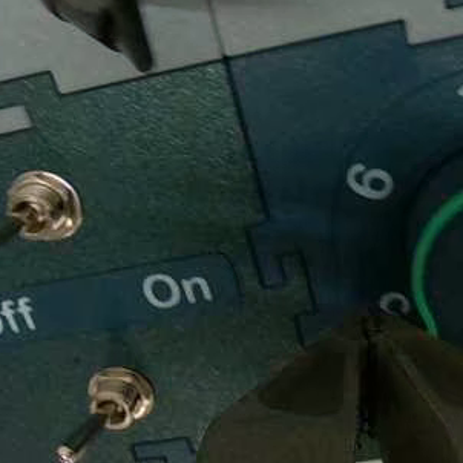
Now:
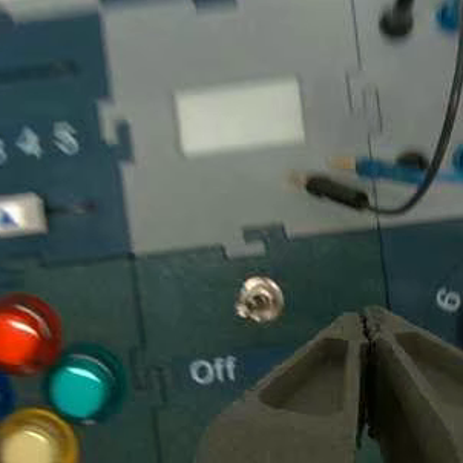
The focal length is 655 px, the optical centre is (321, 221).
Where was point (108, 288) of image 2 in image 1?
out of view
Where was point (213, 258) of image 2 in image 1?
out of view
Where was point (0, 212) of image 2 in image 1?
out of view
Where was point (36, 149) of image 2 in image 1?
out of view
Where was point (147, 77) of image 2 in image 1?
out of view
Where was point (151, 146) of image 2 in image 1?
out of view
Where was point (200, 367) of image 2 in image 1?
out of view
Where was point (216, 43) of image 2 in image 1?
out of view
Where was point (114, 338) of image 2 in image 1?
out of view
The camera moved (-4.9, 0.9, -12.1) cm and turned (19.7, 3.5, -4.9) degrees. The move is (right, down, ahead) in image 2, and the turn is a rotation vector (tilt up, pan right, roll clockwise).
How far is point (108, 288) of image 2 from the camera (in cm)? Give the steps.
In image 1: out of view, so can't triangulate
Estimated depth ~ 25.9 cm
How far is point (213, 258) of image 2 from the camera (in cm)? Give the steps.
In image 1: out of view, so can't triangulate
Estimated depth ~ 25.8 cm
